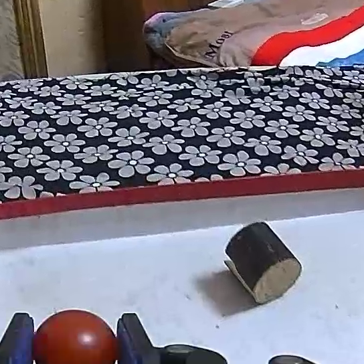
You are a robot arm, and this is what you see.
| larger camera distance the red tomato at (73, 348) or point (236, 14) | point (236, 14) |
| point (126, 33) distance from lens (mm) | 1221 |
| point (61, 103)–the red tomato at (73, 348) distance (mm) | 454 |
| closest to lens, point (268, 347) or point (59, 31) | point (268, 347) |
| point (199, 53) camera distance (mm) | 1085 |
